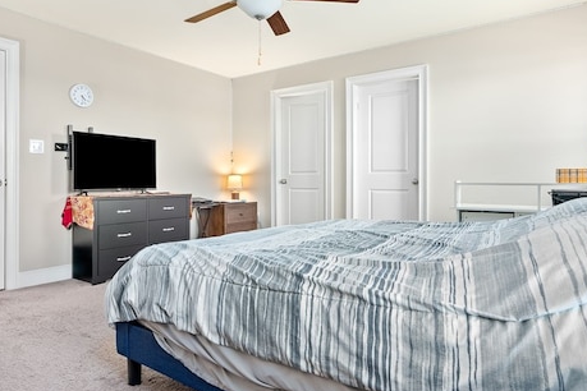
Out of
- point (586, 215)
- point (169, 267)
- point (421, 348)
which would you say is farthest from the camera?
point (169, 267)

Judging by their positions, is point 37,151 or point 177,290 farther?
point 37,151

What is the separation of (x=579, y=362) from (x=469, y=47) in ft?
13.0

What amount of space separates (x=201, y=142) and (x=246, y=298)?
4308mm

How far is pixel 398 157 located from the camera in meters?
4.72

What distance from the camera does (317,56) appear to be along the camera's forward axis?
16.3 feet

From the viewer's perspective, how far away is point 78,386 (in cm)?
176

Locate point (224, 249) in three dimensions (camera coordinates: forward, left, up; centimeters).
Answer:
(159, 28, -22)

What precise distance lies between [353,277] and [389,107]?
3.88m

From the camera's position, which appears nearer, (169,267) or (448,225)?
(169,267)

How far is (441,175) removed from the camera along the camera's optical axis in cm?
438

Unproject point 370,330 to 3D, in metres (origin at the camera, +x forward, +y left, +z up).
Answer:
(1.08, -0.20, -0.35)

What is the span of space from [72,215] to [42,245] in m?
0.38

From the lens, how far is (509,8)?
3.74m

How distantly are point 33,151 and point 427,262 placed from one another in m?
3.70

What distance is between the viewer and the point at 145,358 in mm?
1669

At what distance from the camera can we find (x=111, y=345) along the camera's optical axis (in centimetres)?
223

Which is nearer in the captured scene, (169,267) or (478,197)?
(169,267)

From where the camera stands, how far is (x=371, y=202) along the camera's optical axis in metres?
4.88

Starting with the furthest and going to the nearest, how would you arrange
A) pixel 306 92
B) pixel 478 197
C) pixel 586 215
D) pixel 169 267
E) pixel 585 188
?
pixel 306 92
pixel 478 197
pixel 585 188
pixel 169 267
pixel 586 215

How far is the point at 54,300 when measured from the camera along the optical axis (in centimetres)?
304

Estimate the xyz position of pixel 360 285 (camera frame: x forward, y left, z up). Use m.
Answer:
(1.15, -0.18, -0.25)

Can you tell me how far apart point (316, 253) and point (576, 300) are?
31.0 inches
